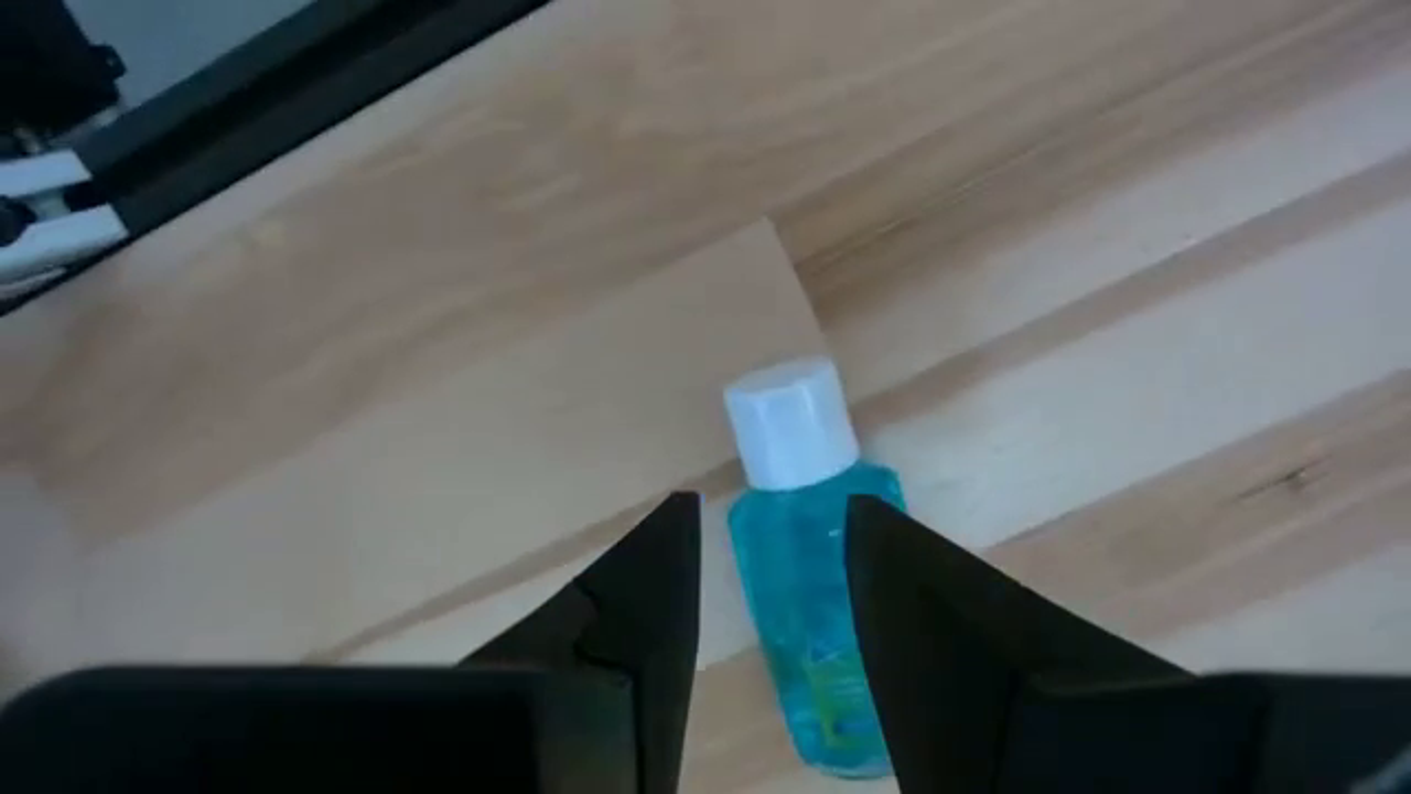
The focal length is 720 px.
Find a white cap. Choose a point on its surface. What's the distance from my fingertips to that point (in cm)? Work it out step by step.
Where the fingertips would meet: at (774, 519), depth: about 10.9 cm
White cap: at (785, 404), depth: about 12.7 cm
Ahead = object depth - fingertip depth = 12.7 - 10.9 = 1.8 cm
Right of the fingertips: about 0.4 cm
Down from the fingertips: about -1.7 cm
Total distance = sqrt(ahead^2 + right^2 + down^2) = sqrt(1.8^2 + 0.4^2 + (-1.7)^2) = 2.5 cm
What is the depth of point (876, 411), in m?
0.148
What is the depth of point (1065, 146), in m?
0.135
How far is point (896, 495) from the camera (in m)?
0.139
